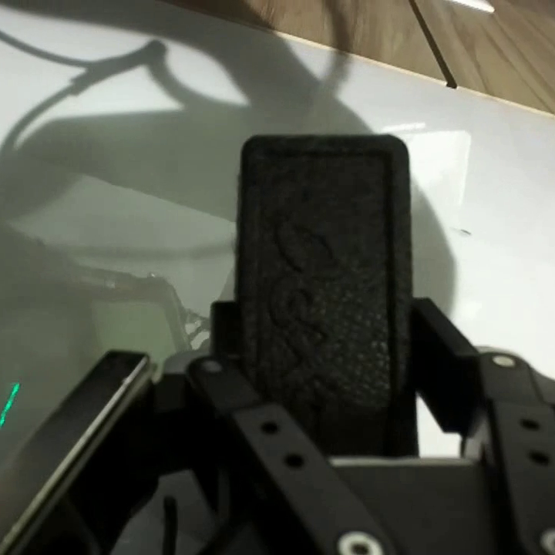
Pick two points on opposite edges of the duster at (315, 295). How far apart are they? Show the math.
Real size ≈ 4.8 cm
Edges: (235, 296), (411, 294)
Size in pixels = √((411 − 235)² + (296 − 294)²) = 176 px
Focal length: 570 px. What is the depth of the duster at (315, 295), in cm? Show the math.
Depth = focal length × real size ÷ size in pixels = 570 × 4.8 ÷ 176 = 15.5 cm
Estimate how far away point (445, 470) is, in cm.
9.4
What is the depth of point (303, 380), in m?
0.148
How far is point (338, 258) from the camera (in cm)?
15.8
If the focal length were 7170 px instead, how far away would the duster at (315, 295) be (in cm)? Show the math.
Depth = focal length × real size ÷ size in pixels = 7170 × 4.8 ÷ 176 = 195.5 cm
